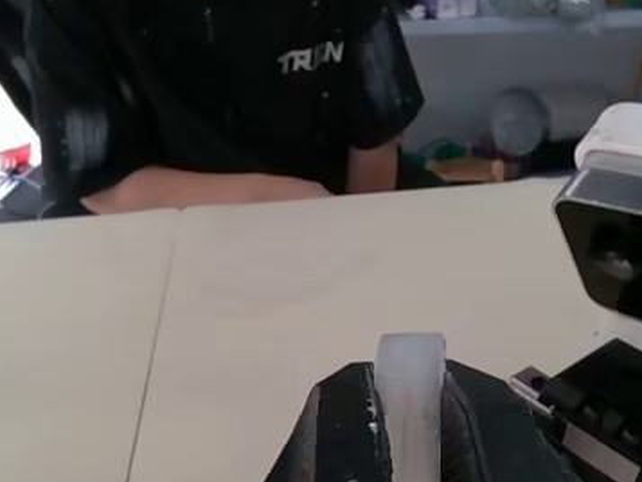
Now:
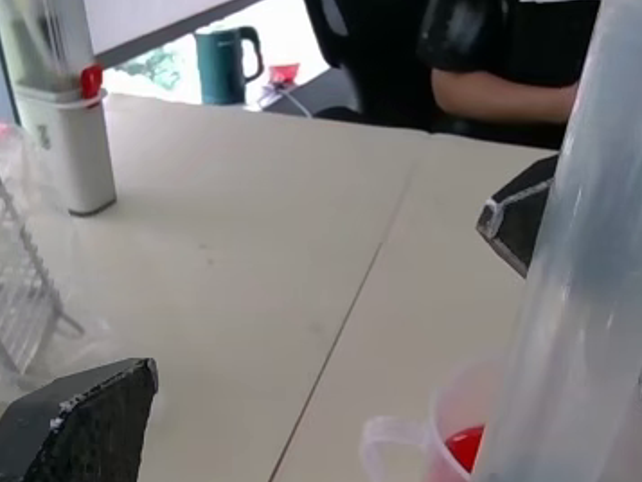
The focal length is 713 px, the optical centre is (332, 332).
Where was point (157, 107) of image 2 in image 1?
out of view
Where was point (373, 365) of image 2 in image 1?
out of view
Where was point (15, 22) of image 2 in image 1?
out of view
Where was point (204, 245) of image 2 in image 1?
out of view
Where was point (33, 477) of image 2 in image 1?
on the gripper
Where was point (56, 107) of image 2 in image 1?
out of view
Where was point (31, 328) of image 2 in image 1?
out of view
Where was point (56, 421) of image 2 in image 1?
on the gripper
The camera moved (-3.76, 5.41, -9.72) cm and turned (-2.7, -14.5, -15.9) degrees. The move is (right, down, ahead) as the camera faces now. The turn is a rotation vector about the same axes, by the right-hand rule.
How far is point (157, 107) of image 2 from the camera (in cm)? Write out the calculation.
Match in image 1: out of view, so can't triangulate
Estimated depth ~ 77.1 cm
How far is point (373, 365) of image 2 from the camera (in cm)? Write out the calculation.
Match in image 1: out of view, so can't triangulate
Estimated depth ~ 44.3 cm
